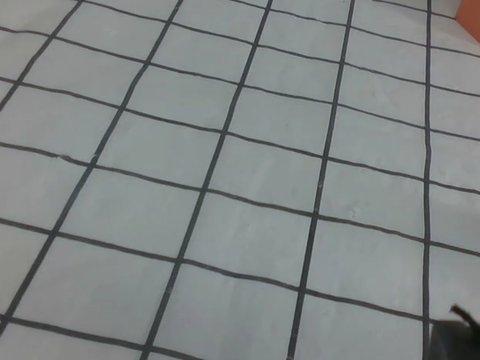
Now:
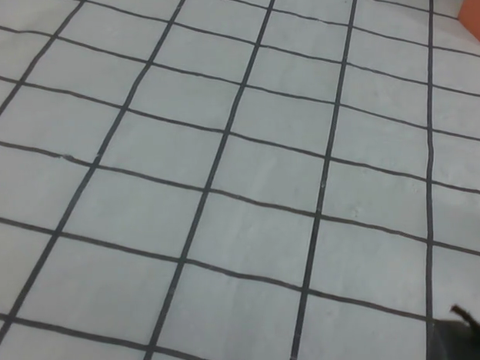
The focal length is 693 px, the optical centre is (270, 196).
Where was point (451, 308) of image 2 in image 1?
[451, 308]
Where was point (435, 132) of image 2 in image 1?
[432, 132]
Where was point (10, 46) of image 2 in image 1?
[7, 46]
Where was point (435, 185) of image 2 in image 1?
[432, 184]
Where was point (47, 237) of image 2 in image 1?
[44, 237]
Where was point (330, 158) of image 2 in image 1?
[327, 158]
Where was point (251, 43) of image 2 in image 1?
[249, 43]
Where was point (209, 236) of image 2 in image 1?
[206, 236]
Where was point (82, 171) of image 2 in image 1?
[79, 171]
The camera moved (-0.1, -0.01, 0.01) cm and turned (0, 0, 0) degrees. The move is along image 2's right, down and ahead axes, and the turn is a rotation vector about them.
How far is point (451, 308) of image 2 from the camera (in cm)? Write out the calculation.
In image 1: (451, 308)
Lens distortion: small
Without the rotation = (451, 308) rotated by (0, 0, 0) degrees = (451, 308)
Disparity in x = 451 - 451 = 0 px, too small to triangulate
Depth by eye ≈ 26.5 cm
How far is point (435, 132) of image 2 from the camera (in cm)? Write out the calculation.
In image 1: (432, 132)
Lens distortion: small
Without the rotation = (432, 132) rotated by (0, 0, 0) degrees = (432, 132)
Disparity in x = 432 - 435 = -3 px, too small to triangulate
Depth by eye ≈ 35.0 cm
